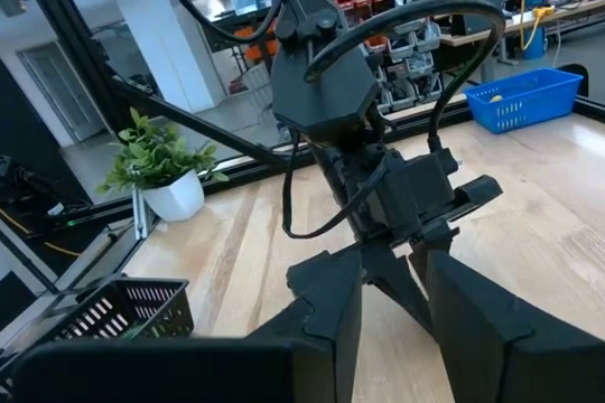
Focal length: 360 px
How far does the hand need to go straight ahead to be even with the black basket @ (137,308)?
Looking down the gripper's axis, the fingertips are behind the black basket by 22.1 centimetres.

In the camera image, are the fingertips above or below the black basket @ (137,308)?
The fingertips appear above the black basket @ (137,308) in the camera image.

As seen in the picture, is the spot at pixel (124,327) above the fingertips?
No.

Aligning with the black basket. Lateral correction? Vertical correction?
For a straight-on approach to the black basket, shift the end effector 24.3 centimetres to the left and 18.2 centimetres down.

